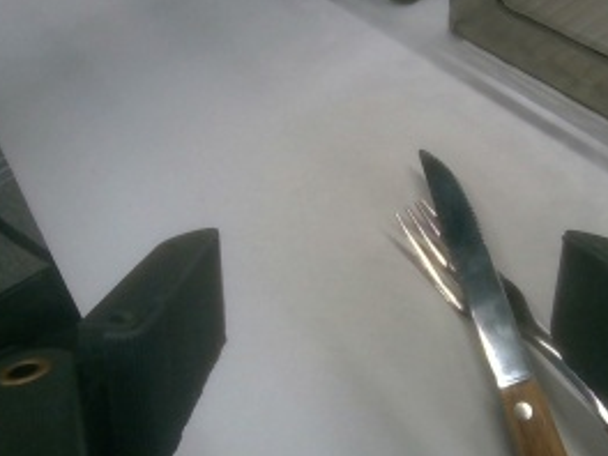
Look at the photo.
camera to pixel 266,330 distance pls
~7.9in
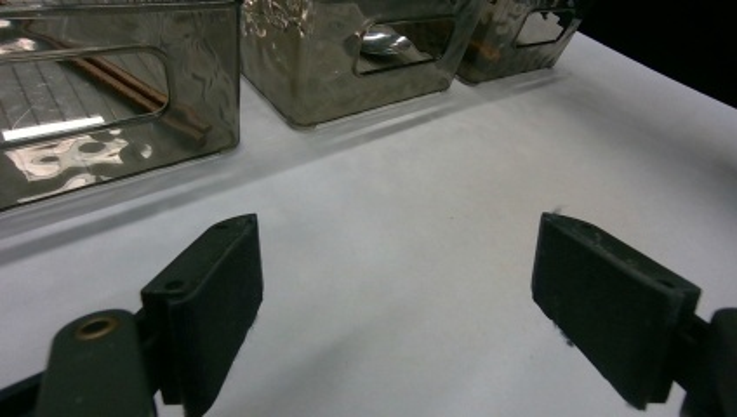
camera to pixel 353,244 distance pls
~7.0in
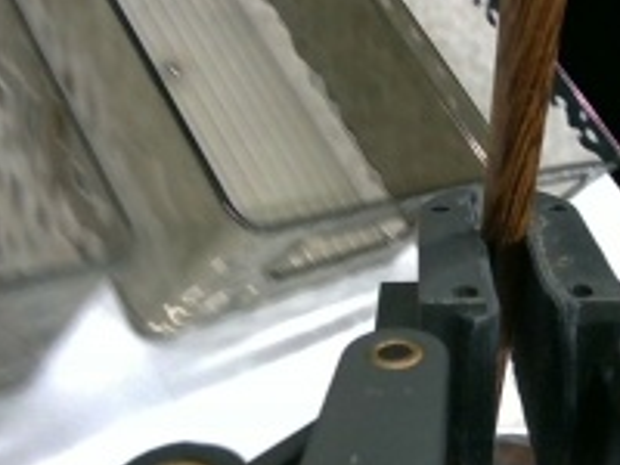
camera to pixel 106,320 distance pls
~10.0in
